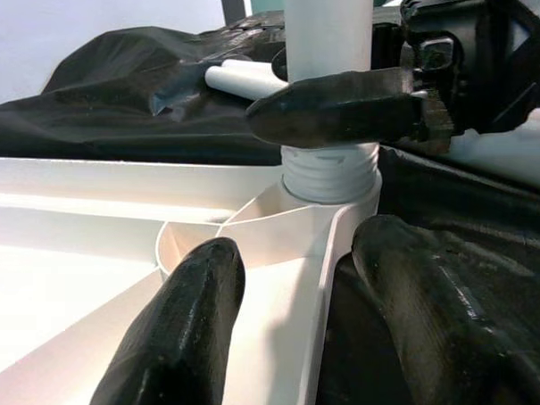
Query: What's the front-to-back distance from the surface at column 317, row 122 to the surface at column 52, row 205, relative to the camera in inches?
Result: 4.3
